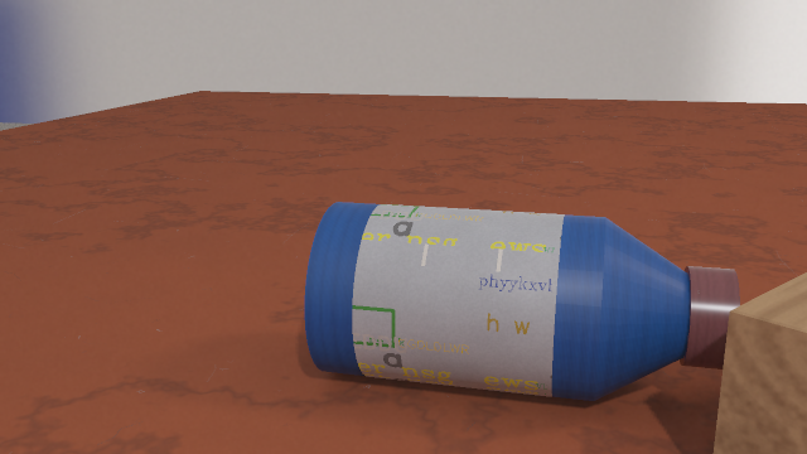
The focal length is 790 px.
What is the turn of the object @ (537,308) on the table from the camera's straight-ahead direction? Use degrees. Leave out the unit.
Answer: 76
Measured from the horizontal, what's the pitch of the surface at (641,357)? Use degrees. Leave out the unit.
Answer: 74
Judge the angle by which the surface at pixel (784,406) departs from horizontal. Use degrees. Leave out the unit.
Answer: 90
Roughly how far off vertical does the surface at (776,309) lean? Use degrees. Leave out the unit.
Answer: 90
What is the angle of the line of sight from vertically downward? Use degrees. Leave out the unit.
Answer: 75
